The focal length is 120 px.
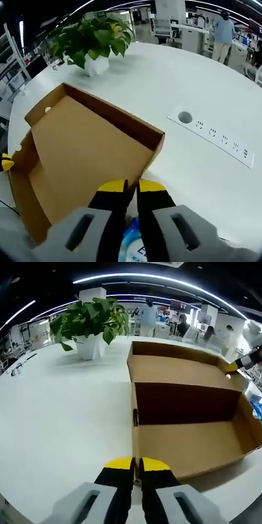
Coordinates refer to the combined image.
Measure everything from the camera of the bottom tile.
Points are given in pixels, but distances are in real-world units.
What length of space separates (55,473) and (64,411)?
160 millimetres

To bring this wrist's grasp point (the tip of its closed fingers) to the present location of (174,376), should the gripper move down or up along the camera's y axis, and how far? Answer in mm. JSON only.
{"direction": "up", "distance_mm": 97}

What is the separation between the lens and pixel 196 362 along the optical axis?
0.966 feet

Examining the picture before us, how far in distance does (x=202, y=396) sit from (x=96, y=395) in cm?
26.3

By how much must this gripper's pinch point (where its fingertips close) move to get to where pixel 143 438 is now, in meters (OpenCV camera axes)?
(0.018, 0.021, 0.079)

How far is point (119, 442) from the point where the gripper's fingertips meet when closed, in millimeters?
98

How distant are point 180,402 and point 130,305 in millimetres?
6116

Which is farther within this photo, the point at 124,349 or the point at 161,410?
the point at 124,349

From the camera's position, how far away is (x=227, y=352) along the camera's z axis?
2350 mm

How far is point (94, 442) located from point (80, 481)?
84mm

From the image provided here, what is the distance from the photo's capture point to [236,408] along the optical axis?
0.21 meters

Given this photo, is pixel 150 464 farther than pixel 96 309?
No

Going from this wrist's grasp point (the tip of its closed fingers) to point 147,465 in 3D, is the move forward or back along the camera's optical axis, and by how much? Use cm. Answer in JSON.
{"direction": "back", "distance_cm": 3.7}

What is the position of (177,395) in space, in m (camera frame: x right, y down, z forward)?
(0.086, 0.005, 0.199)

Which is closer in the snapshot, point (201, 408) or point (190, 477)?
point (190, 477)

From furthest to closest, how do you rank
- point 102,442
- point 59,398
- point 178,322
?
point 178,322 → point 59,398 → point 102,442

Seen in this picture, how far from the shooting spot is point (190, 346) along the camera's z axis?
2.870ft

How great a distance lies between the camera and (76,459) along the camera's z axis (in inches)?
6.71

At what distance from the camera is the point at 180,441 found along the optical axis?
7.53 inches

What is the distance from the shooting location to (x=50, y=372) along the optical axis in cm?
43.0

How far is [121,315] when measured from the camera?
1.405 ft

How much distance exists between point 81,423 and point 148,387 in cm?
16.8

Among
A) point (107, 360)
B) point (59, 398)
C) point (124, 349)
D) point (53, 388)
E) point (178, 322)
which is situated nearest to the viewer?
point (59, 398)

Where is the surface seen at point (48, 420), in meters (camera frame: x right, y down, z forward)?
(-0.216, 0.063, 0.236)

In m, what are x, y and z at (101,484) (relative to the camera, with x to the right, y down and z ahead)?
(-0.021, 0.059, 0.056)

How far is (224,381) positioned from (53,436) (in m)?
0.44

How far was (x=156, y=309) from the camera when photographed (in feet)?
6.72
